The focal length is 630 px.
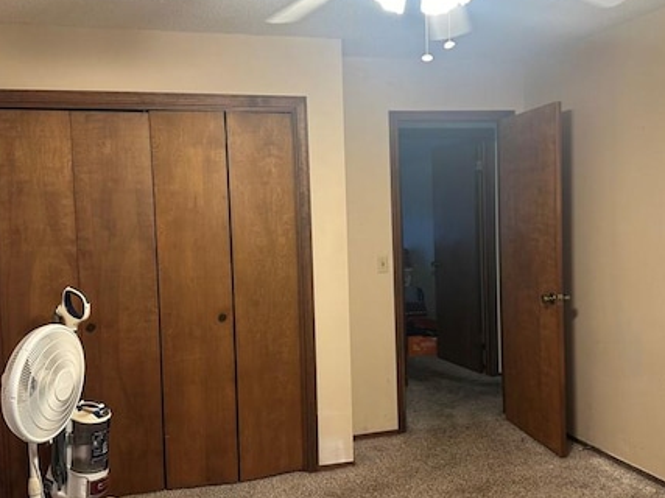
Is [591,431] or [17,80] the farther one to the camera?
[591,431]

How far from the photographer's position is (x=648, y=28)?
2.85 m

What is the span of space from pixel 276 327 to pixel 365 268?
0.77m

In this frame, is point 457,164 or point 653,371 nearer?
point 653,371

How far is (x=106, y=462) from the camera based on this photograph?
9.01 ft

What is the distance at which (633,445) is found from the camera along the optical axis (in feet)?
10.2

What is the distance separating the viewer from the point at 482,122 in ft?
12.7

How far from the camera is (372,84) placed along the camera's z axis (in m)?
3.64

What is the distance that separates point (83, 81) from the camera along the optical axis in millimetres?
2885

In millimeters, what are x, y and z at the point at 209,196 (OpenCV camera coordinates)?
(-591, -251, 3045)

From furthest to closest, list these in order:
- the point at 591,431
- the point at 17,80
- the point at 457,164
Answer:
the point at 457,164
the point at 591,431
the point at 17,80

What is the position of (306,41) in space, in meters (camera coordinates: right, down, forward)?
(-0.13, -1.03, 3.12)

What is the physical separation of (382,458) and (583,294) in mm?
1414

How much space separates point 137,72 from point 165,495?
6.61 feet

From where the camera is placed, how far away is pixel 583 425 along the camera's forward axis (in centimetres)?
348

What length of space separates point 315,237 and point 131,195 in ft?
2.95

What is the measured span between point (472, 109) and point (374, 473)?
2.17m

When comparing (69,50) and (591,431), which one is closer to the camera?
(69,50)

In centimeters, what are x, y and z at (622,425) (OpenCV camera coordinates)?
(148, 90, 317)

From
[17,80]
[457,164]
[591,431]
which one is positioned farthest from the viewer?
[457,164]

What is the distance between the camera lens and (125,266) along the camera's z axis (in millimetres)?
2977

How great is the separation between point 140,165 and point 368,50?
1384mm

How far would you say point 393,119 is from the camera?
3.70 meters
